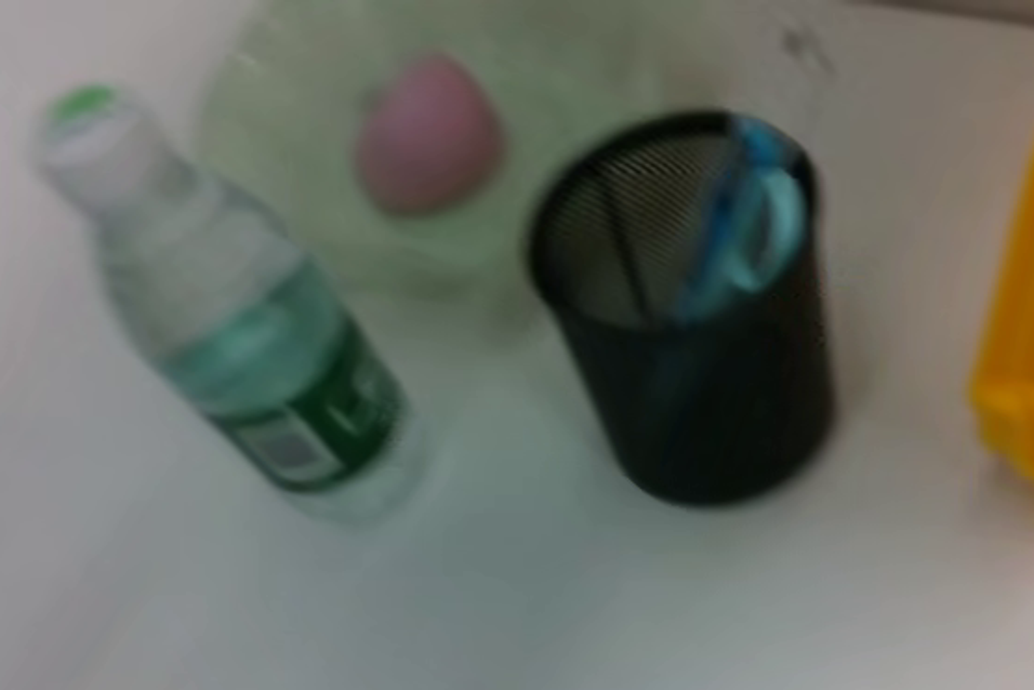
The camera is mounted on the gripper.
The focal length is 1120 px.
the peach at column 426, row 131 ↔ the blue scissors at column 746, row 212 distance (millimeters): 181
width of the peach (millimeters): 65
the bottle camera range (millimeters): 330
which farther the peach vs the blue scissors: peach
